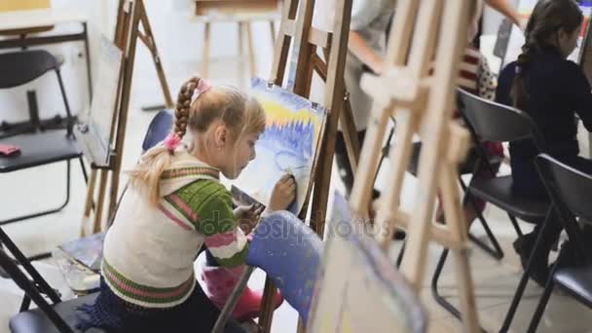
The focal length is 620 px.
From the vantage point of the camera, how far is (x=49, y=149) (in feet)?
8.20

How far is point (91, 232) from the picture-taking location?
2.59 meters

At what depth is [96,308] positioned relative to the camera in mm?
1440

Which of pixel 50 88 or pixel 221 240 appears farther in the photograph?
pixel 50 88

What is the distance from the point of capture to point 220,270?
1.65 meters

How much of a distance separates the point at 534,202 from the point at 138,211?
132 cm

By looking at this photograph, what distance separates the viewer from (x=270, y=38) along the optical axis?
4.80m

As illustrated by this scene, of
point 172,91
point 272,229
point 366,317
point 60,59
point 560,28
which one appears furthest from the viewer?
point 172,91

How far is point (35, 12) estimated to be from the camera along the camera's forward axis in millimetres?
3660

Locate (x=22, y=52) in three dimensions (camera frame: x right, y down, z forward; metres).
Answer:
(-1.38, -0.58, 3.14)

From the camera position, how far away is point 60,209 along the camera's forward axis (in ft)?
9.70

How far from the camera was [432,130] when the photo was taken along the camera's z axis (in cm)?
75

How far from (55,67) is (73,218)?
851 millimetres

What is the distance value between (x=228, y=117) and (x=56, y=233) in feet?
5.57

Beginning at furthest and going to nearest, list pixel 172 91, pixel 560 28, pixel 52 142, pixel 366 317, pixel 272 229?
1. pixel 172 91
2. pixel 52 142
3. pixel 560 28
4. pixel 272 229
5. pixel 366 317

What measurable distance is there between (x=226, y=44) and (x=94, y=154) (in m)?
2.55

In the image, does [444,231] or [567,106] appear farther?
[567,106]

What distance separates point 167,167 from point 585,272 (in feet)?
3.66

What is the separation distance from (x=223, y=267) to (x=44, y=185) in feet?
6.85

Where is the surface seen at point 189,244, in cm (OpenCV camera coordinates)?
(-23, 17, 136)

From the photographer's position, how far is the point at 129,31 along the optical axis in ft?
7.33

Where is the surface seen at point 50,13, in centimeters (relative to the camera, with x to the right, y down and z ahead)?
(-144, -90, 364)

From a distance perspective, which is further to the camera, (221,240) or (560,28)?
(560,28)
